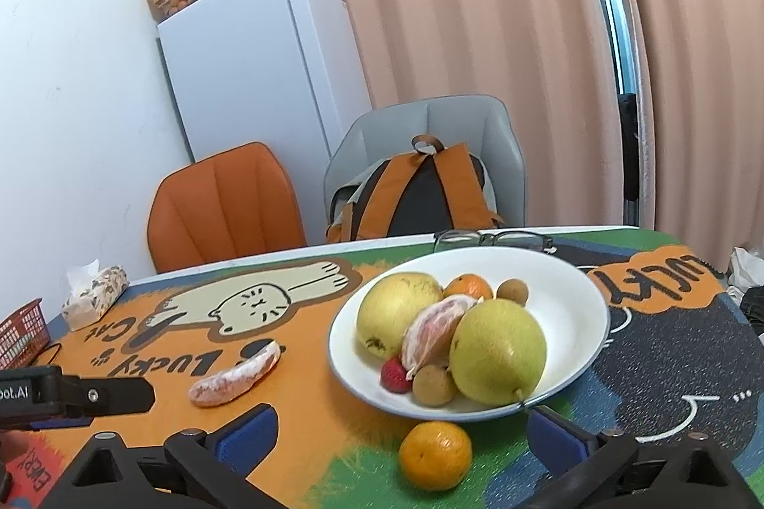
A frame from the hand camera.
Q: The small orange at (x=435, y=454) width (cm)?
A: Around 4.0 centimeters across.
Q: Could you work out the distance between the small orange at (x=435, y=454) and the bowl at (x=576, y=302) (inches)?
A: They're about 6.6 inches apart.
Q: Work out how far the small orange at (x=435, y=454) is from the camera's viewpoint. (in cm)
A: Somewhere near 19.5 centimeters.
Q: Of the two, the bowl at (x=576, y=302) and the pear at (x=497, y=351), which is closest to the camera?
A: The pear is nearer the lens.
